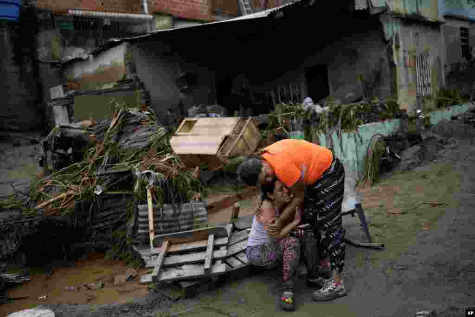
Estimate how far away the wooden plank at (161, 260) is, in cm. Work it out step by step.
Edges: (167, 240), (152, 281)
Real size ≈ 41.7 cm
Size in the image = √((167 − 152)² + (281 − 240)²) = 44 px
Focal length ≈ 400 px
Distance = focal length × real size ÷ size in the image = 400 × 41.7 ÷ 44 = 379.1 cm
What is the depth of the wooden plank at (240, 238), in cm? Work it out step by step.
Edges: (229, 237), (248, 237)
Real size ≈ 20.4 cm
Size in the image = 248 − 229 = 19 px
Distance = focal length × real size ÷ size in the image = 400 × 20.4 ÷ 19 = 429.5 cm
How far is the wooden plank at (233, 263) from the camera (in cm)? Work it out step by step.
Edges: (223, 260), (245, 265)
Real size ≈ 22.2 cm
Size in the image = √((245 − 223)² + (265 − 260)²) = 23 px
Distance = focal length × real size ÷ size in the image = 400 × 22.2 ÷ 23 = 386.1 cm
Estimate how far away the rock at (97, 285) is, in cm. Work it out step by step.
Edges: (87, 285), (105, 284)
Real size ≈ 21.1 cm
Size in the image = √((105 − 87)² + (285 − 284)²) = 18 px
Distance = focal length × real size ÷ size in the image = 400 × 21.1 ÷ 18 = 468.9 cm
